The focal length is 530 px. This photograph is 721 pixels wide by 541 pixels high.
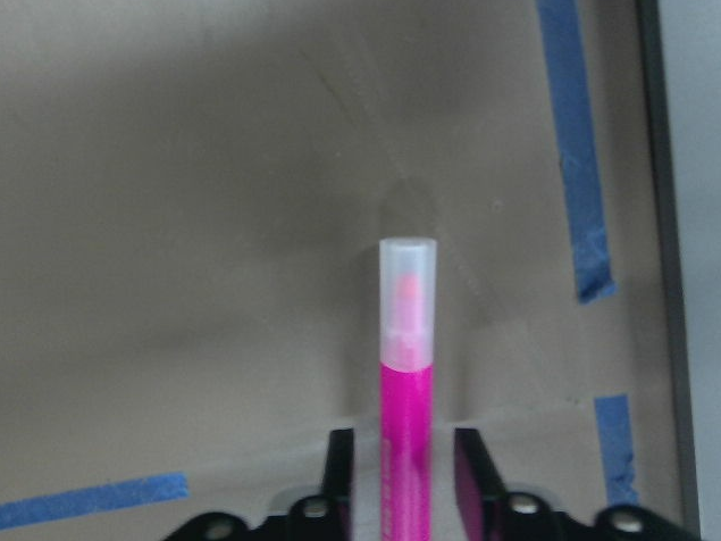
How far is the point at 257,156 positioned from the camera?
149mm

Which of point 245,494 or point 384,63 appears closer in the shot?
point 384,63

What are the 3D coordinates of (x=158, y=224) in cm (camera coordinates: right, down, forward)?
(-5.9, -1.4, 15.5)

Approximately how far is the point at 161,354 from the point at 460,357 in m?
0.092

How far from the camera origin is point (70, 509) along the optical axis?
17.9cm

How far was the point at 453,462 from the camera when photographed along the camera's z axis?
0.169 metres

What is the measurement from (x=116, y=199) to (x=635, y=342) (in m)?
0.159

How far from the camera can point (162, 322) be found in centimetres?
16.2

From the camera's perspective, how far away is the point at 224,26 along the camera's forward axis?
14.2 cm

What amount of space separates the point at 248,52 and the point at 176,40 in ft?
0.065

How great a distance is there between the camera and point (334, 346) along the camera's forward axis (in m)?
0.161

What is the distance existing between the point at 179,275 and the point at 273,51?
7.0 cm

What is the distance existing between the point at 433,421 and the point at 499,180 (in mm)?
77

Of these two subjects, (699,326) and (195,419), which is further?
(195,419)

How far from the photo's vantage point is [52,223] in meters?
0.156

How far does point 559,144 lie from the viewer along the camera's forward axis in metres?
0.144

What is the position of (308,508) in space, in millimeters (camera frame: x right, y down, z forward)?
(-11, 50, 111)

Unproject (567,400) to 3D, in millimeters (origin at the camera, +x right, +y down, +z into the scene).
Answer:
(64, 40, 162)

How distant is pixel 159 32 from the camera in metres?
0.143

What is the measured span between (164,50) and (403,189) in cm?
7.6

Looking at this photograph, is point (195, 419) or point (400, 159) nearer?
point (400, 159)
